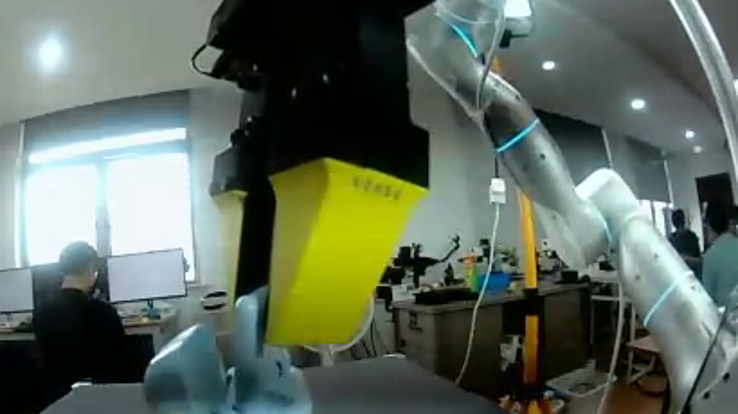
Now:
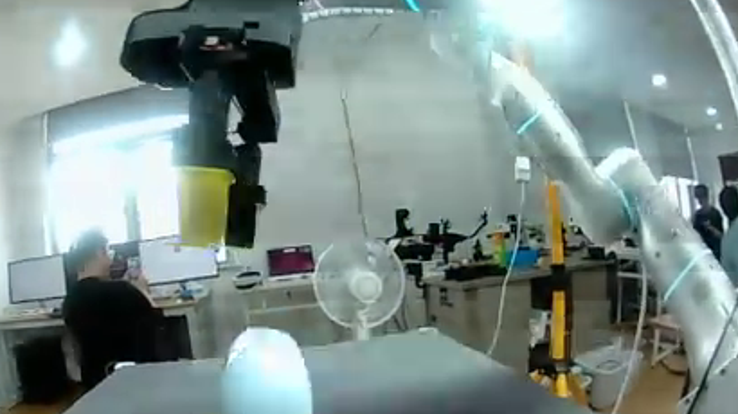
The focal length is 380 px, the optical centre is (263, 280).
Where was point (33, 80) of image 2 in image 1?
[13, 86]
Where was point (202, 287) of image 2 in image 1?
[169, 306]
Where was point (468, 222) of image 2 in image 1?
[440, 246]
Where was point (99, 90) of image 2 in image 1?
[76, 102]
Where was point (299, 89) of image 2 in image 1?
hidden
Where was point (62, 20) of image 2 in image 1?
[46, 27]
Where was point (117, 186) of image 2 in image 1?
[90, 200]
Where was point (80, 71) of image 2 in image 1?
[59, 80]
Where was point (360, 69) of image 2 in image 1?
hidden
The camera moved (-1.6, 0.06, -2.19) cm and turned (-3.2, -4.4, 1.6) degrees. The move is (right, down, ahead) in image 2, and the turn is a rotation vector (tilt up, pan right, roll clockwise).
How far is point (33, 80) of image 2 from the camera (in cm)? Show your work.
Match in image 1: (13, 86)
Lens distortion: too large to triangulate
Depth by eye ≈ 222.6 cm
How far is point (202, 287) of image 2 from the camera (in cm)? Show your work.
Match in image 1: (169, 306)
Lens distortion: small
Without the rotation = (169, 306) rotated by (3.2, 4.4, -1.6) degrees = (200, 287)
Shift in x = 200 − 202 = -2 px, too small to triangulate
Depth by eye ≈ 246.7 cm
